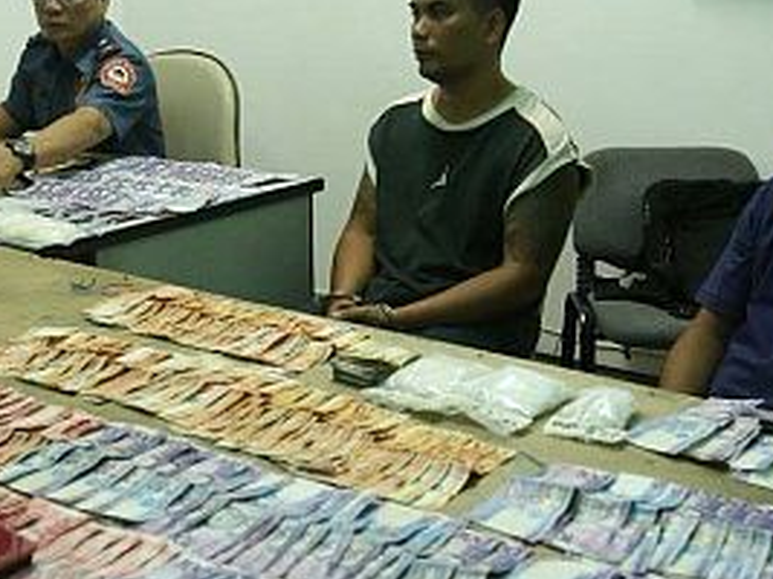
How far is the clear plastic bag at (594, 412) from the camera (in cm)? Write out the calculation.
Edges: (545, 420), (629, 427)
True span ≈ 9.8 cm
Span in pixels = √((629 - 545)² + (427 - 420)²) = 84 px
Focal length ≈ 1130 px
Depth = focal length · true span / span in pixels = 1130 · 9.8 / 84 = 131.8 cm
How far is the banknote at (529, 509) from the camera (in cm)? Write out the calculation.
Edges: (472, 510), (568, 509)
True span ≈ 9.4 cm
Span in pixels = √((568 - 472)² + (510 - 509)²) = 96 px
Depth = focal length · true span / span in pixels = 1130 · 9.4 / 96 = 110.6 cm
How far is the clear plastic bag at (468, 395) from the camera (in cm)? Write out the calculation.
Edges: (367, 394), (569, 395)
True span ≈ 24.7 cm
Span in pixels = √((569 - 367)² + (395 - 394)²) = 202 px
Depth = focal length · true span / span in pixels = 1130 · 24.7 / 202 = 138.2 cm
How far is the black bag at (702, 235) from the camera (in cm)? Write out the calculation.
Edges: (743, 180), (672, 312)
True span ≈ 36.4 cm
Span in pixels = √((743 - 672)² + (312 - 180)²) = 150 px
Depth = focal length · true span / span in pixels = 1130 · 36.4 / 150 = 274.2 cm
